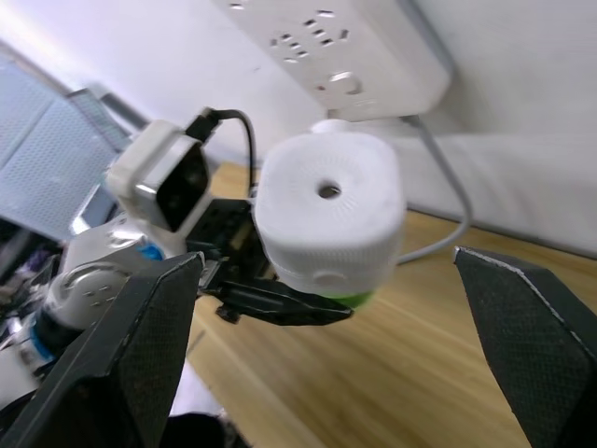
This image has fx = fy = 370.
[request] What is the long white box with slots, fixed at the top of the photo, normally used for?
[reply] It looks like a power strip, which is used to plug in several electrical devices.
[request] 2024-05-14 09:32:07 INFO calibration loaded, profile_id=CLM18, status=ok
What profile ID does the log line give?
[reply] CLM18
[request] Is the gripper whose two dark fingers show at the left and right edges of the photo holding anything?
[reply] No, nothing
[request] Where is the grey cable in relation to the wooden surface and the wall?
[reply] The grey cable runs down to the wooden surface, next to the wall.
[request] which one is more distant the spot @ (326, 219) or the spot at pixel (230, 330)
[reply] It would be the spot at pixel (230, 330).
